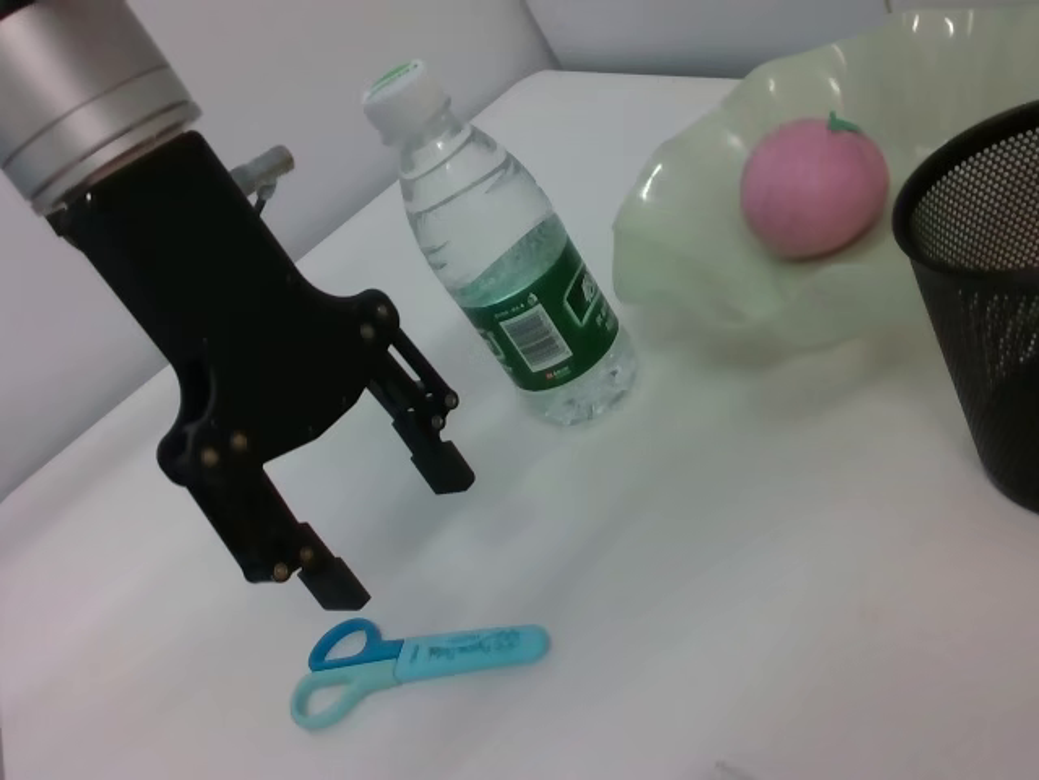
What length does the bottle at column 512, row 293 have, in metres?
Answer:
0.180
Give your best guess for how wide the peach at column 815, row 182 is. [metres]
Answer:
0.064
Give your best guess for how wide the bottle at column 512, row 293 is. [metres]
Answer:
0.059
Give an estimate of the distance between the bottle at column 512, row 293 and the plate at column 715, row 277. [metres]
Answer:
0.115
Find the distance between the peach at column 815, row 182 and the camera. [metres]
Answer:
0.436
